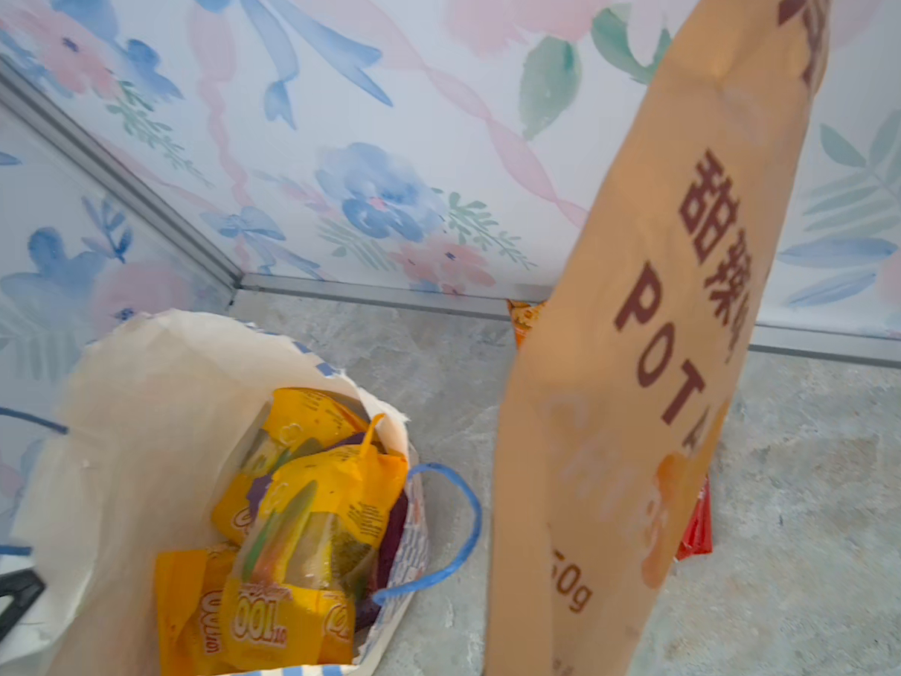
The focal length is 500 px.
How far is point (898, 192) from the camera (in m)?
0.393
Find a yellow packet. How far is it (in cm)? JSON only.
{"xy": [305, 562], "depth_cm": 35.4}
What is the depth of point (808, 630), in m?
0.416
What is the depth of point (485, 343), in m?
0.625
